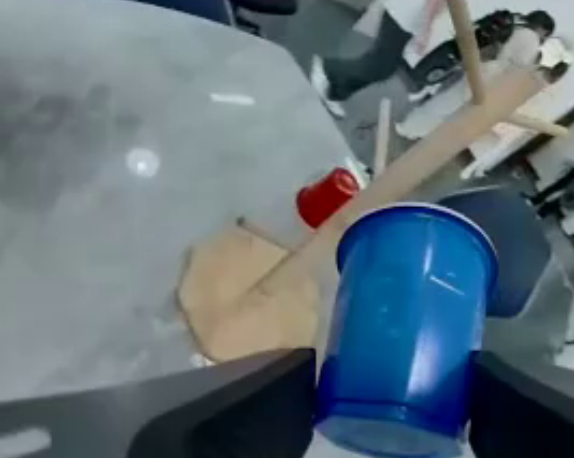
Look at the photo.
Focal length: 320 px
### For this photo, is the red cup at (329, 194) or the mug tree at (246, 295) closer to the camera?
The mug tree.

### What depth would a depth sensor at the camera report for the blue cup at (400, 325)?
Approx. 92 mm.

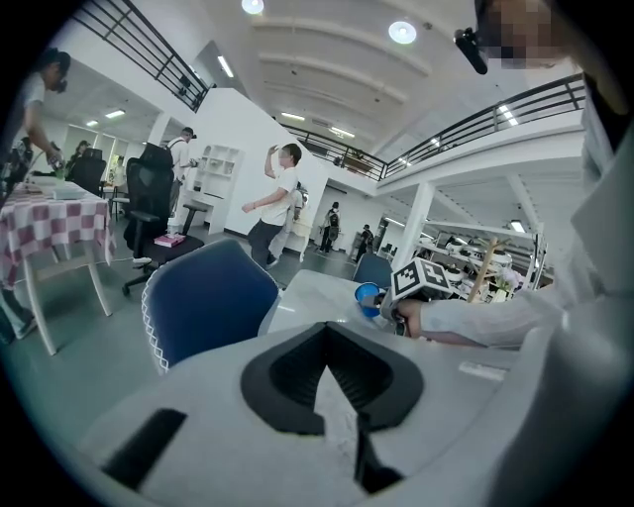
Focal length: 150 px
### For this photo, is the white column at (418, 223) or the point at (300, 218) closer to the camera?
The white column at (418, 223).

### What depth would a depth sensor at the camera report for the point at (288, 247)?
Approx. 3458 mm.

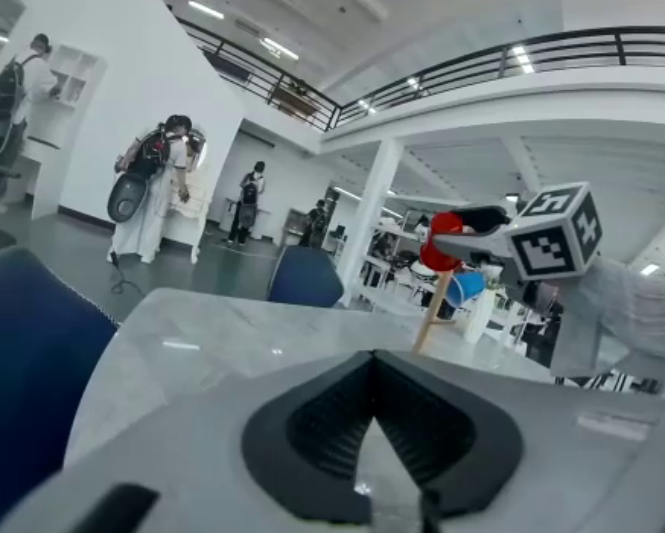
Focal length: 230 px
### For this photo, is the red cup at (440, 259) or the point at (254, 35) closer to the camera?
The red cup at (440, 259).

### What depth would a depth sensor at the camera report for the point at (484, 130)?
Approx. 1728 mm.

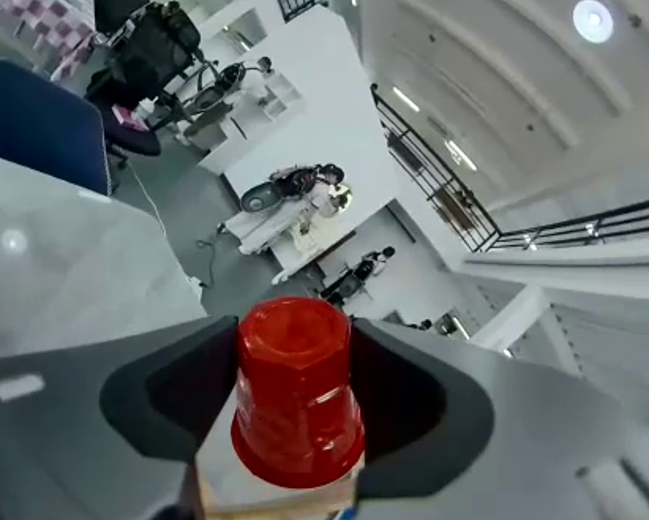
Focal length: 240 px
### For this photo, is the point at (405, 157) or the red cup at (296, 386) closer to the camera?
The red cup at (296, 386).

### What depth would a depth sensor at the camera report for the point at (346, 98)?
Approx. 3196 mm.

